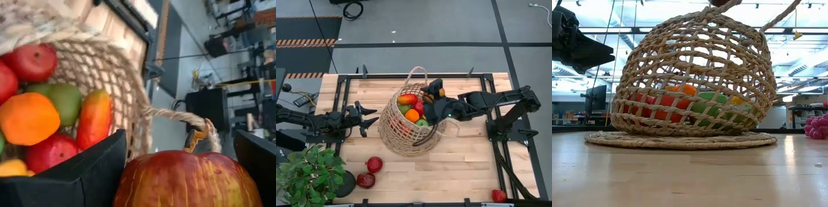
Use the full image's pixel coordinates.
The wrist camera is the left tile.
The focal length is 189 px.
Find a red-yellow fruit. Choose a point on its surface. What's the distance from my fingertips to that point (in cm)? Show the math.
Where the fingertips would meet: at (183, 136), depth ≈ 10.9 cm
Red-yellow fruit: at (183, 178), depth ≈ 7.0 cm
Ahead = object depth − fingertip depth = 7.0 − 10.9 = -3.9 cm
Right of the fingertips ≈ -0.4 cm
Down from the fingertips ≈ 0.9 cm
Total distance = √(ahead² + right² + down²) = √((-3.9)² + (-0.4)² + 0.9²) = 4.0 cm
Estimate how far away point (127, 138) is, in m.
0.355
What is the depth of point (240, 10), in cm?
395.0
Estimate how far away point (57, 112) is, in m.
0.305
